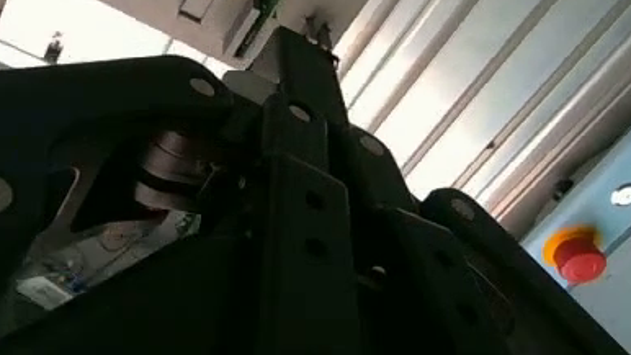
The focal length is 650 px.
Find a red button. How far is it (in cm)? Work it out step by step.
Location: (577, 257)
Edge pixels: (569, 238), (590, 280)
Span in the image = √((590 − 569)² + (280 − 238)²) = 47 px
Actual span ≈ 2.9 cm
Depth = focal length × actual span ÷ span in the image = 650 × 2.9 ÷ 47 = 40.1 cm
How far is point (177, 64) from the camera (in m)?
0.120
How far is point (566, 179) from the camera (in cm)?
42.7
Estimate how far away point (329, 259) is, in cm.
8.7
